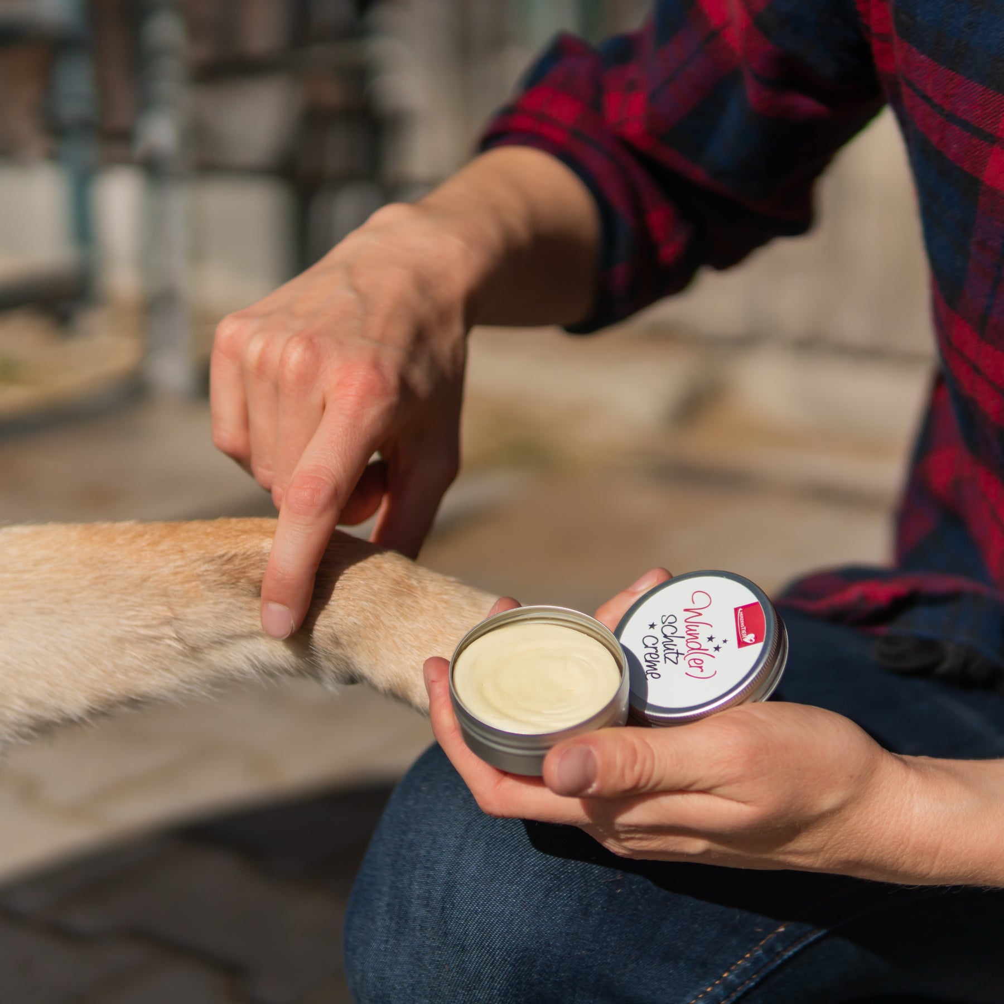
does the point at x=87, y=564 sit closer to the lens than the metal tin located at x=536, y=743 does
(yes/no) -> no
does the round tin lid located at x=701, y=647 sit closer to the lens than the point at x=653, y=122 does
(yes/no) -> yes
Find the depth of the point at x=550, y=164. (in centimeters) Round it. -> 91 cm
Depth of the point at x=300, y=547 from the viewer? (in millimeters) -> 719 mm
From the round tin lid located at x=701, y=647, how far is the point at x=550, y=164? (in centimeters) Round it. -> 34 cm
